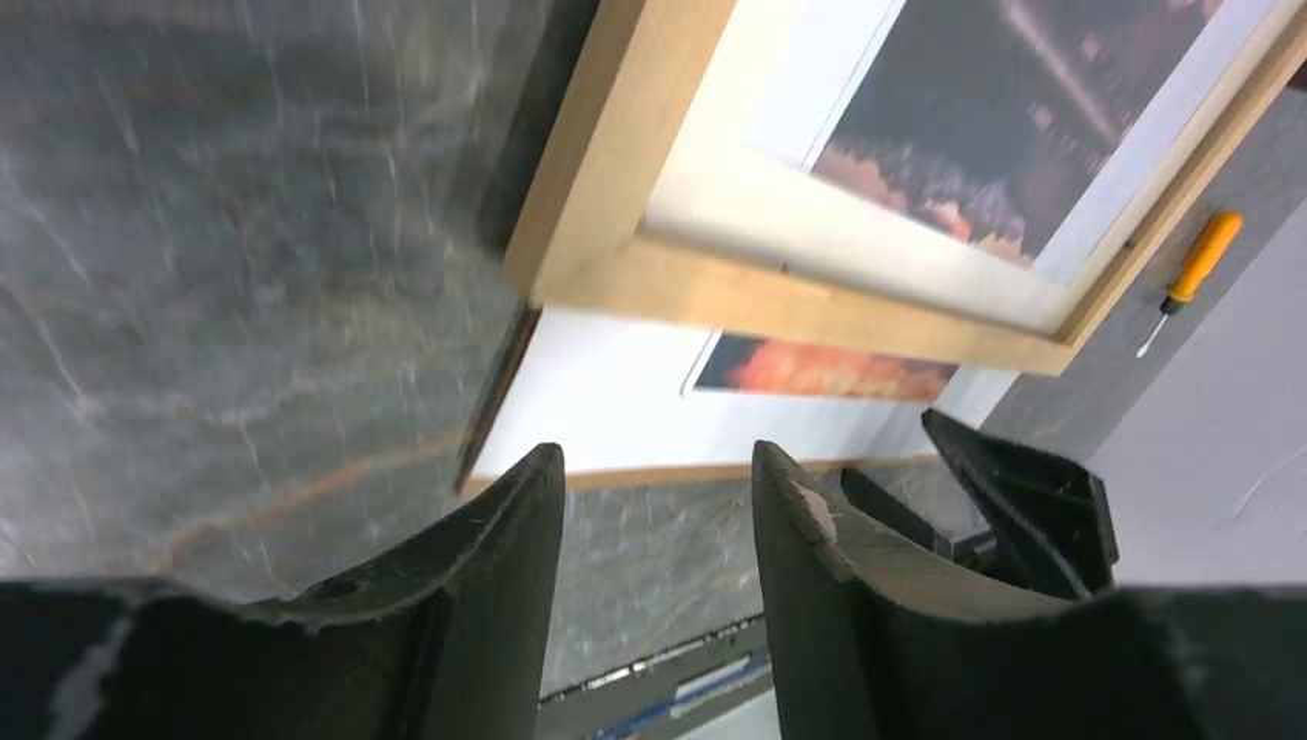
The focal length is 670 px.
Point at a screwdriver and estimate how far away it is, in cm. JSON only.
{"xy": [1227, 222], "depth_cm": 49.1}
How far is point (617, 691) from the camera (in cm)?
35.9
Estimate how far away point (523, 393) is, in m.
0.19
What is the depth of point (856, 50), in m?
0.19
